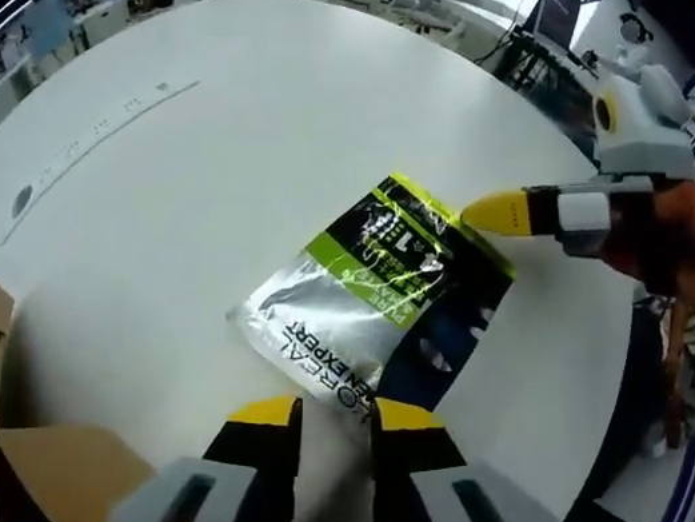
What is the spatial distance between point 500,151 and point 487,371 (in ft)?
0.770

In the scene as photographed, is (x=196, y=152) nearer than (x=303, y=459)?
No

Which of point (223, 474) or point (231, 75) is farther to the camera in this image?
point (231, 75)

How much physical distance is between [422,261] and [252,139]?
160 millimetres

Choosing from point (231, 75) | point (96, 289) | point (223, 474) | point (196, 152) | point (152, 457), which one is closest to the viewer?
point (223, 474)

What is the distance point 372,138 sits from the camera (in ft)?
0.740

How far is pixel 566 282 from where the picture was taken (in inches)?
7.93

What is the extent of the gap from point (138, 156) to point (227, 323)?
0.172 metres

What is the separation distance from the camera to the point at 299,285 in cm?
15.8

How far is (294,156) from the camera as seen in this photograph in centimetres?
20.1

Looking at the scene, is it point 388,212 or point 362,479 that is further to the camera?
point 388,212

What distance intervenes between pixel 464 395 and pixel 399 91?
11.90 inches

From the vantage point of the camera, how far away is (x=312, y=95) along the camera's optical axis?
0.242 meters

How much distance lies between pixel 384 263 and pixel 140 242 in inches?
6.42

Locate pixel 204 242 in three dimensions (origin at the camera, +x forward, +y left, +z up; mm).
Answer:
(159, 89, 12)

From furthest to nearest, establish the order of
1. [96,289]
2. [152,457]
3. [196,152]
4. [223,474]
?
[196,152], [96,289], [152,457], [223,474]

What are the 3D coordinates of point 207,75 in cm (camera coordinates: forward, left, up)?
(24.2, 15.8, 21.6)

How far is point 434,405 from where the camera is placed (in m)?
0.141

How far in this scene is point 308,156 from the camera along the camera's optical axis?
7.98 inches

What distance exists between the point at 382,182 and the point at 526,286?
13.9 cm

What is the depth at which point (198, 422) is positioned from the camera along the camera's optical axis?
11.5cm

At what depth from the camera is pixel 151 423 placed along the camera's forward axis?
10.7 cm

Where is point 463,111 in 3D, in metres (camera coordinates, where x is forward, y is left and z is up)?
(0.286, -0.142, 0.181)
